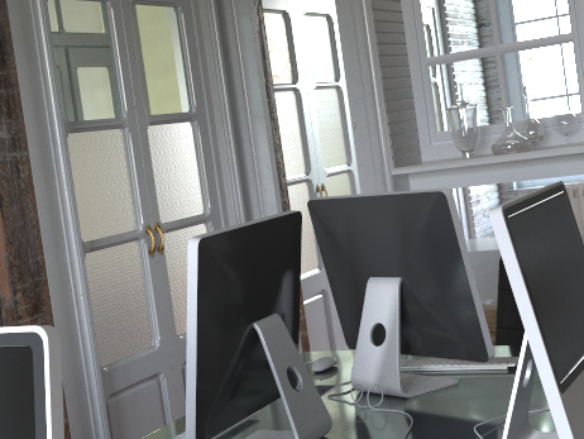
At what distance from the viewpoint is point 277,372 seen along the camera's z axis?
2325 millimetres

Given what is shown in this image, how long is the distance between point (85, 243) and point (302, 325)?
4.71 feet

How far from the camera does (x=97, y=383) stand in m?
3.62

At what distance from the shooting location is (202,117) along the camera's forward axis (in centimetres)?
454

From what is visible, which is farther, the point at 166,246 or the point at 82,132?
the point at 166,246

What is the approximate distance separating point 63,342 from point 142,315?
1.83 feet

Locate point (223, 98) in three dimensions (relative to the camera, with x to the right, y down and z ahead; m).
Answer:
(-0.28, -0.50, 4.59)

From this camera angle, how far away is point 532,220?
2.07 meters

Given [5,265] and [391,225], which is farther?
[5,265]

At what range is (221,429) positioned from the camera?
7.55ft

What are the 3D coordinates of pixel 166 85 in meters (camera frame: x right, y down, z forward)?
(-0.49, -0.52, 4.33)

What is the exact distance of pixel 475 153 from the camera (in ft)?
15.3

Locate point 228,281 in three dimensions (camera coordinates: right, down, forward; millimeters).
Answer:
(-128, 124, 2239)

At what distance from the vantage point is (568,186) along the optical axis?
4420 millimetres

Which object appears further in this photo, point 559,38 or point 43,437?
point 559,38

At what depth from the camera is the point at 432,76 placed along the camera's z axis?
15.5ft

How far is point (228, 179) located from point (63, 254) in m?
1.19

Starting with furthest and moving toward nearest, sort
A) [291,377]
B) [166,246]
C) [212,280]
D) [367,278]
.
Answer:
1. [166,246]
2. [367,278]
3. [291,377]
4. [212,280]

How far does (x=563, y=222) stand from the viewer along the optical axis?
226 cm

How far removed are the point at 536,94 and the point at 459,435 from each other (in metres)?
2.48

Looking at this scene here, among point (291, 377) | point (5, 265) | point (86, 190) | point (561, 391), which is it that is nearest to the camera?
point (561, 391)

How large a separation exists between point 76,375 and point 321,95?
2539mm

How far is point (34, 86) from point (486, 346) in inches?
65.8
